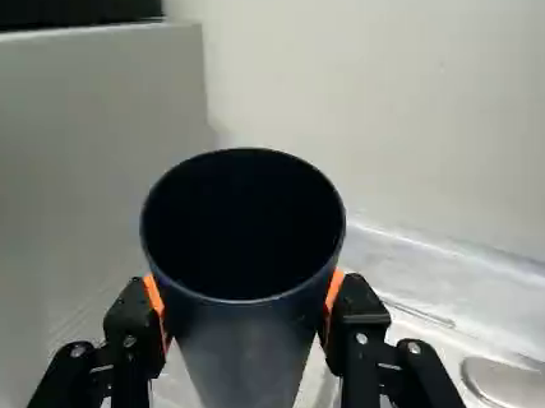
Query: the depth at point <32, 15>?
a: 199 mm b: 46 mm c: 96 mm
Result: a
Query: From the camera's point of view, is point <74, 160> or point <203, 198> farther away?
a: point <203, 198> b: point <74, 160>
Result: b
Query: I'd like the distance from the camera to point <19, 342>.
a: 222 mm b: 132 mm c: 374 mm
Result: a
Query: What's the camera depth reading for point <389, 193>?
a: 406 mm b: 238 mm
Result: a
